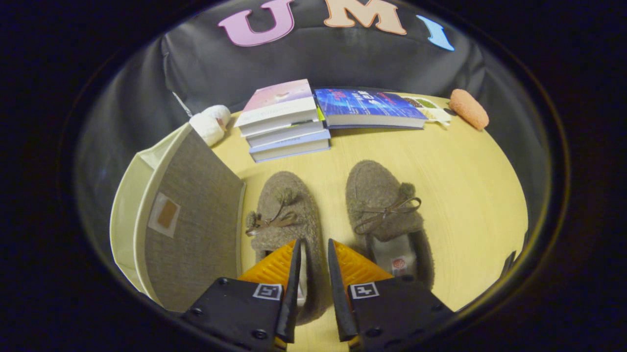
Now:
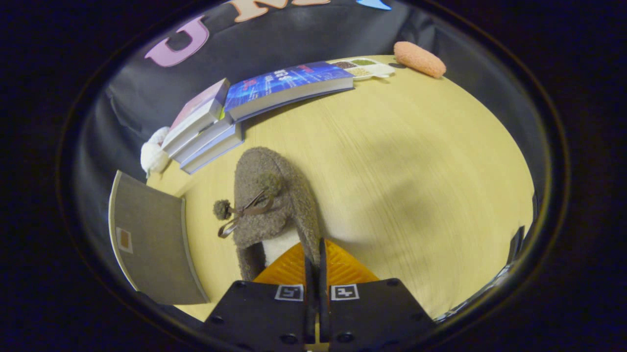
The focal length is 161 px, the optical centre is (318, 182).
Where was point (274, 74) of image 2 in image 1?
[360, 94]
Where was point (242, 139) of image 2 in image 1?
[329, 145]
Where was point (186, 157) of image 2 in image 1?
[262, 143]
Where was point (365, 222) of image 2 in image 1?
[432, 233]
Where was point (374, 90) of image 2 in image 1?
[436, 134]
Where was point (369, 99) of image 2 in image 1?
[434, 141]
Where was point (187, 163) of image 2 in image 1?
[262, 149]
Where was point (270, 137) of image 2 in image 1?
[358, 152]
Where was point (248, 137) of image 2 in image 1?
[335, 146]
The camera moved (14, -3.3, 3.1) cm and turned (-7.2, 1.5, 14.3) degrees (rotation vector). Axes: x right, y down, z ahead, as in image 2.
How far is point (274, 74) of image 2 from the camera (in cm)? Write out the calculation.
Same point in image 1: (360, 94)
Lens distortion: too large to triangulate
Estimated depth ≈ 30.4 cm
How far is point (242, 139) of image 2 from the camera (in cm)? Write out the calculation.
Same point in image 1: (329, 145)
Lens distortion: too large to triangulate
Estimated depth ≈ 29.1 cm
